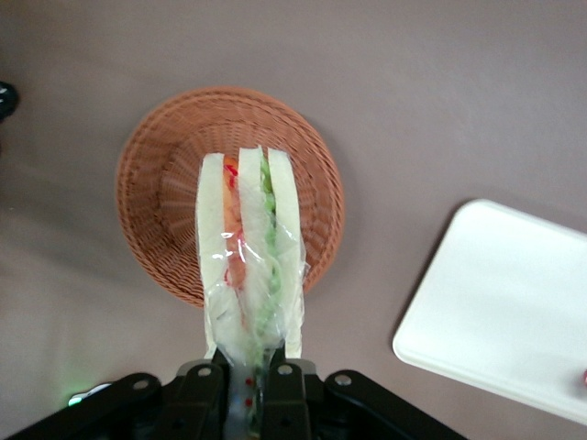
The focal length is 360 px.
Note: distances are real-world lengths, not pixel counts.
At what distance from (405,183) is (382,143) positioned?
0.06 meters

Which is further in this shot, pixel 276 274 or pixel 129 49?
pixel 129 49

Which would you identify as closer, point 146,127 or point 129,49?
point 146,127

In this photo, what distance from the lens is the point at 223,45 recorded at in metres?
0.44

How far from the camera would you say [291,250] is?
0.471 feet

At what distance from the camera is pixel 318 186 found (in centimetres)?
45.4

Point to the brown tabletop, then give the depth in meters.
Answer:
[413,110], 0.441 meters

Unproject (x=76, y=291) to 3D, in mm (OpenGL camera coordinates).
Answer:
(-354, -109, -571)

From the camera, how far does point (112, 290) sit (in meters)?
0.56

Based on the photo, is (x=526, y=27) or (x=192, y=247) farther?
(x=192, y=247)

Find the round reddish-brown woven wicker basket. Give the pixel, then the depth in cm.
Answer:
(166,183), 48.9 cm

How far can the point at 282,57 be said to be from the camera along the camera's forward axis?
0.44 meters

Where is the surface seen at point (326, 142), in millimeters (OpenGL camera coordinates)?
(40, 107, -463)

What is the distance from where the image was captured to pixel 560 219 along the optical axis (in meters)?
0.46

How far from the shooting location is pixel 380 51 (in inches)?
16.75

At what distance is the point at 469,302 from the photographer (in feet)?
1.66

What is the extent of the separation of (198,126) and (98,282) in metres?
0.31

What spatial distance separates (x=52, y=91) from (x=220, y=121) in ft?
0.78

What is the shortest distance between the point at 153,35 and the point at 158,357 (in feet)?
1.60
